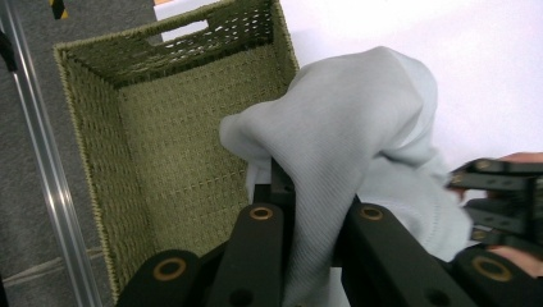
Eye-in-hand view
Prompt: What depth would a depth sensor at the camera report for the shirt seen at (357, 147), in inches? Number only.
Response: 3.3

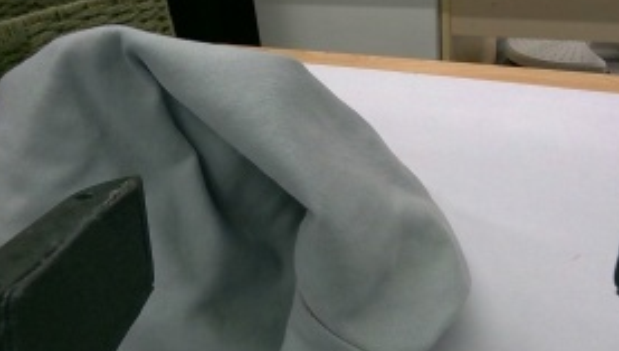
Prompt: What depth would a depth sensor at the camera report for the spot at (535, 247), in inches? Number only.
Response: 10.0

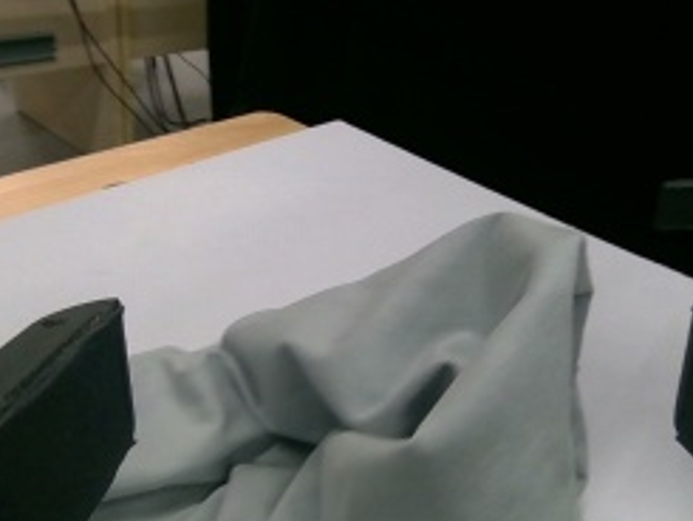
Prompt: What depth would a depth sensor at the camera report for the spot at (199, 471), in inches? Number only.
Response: 10.3

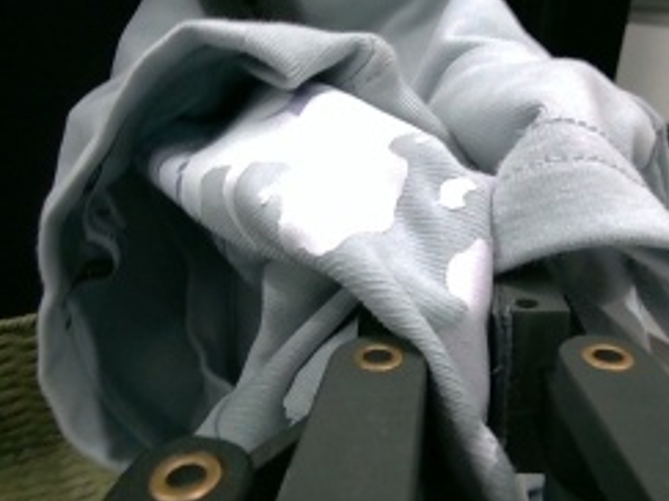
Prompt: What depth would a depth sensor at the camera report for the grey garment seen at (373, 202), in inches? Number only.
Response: 3.5

